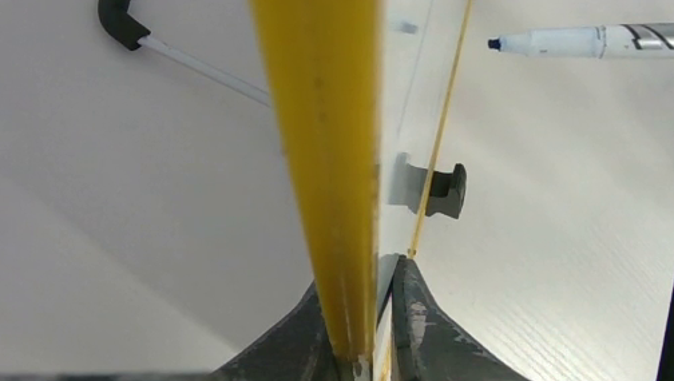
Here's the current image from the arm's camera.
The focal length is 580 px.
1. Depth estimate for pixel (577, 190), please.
13.9 inches
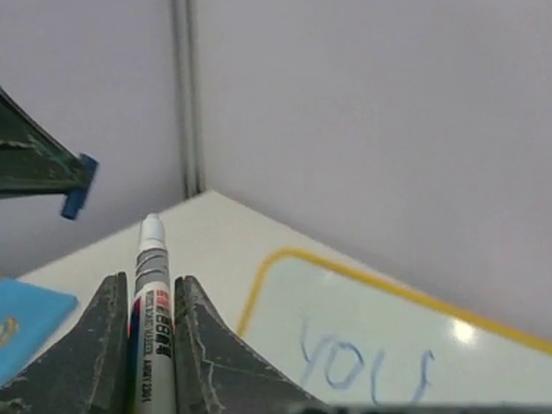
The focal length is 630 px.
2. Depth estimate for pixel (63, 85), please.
33.1 inches
